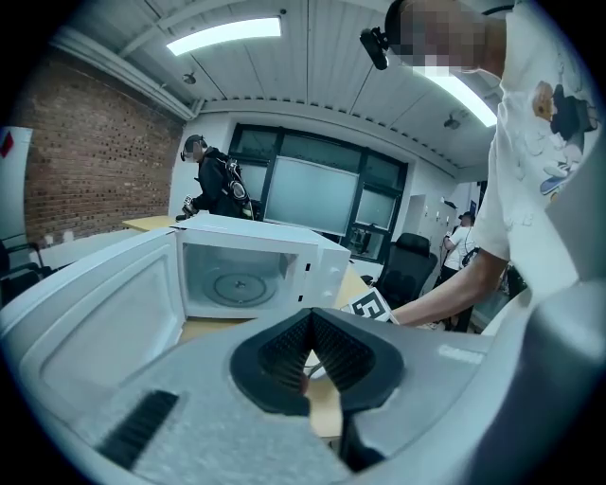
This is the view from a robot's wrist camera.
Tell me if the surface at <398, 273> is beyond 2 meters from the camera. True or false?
False
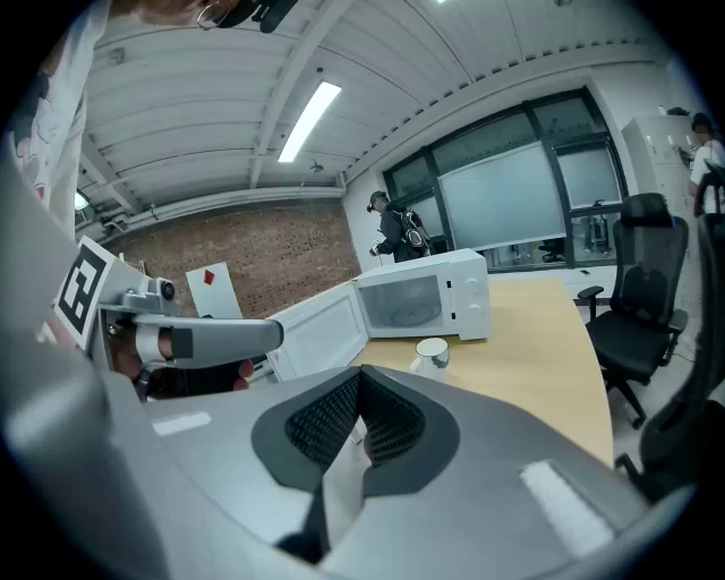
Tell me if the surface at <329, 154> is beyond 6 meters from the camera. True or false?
False
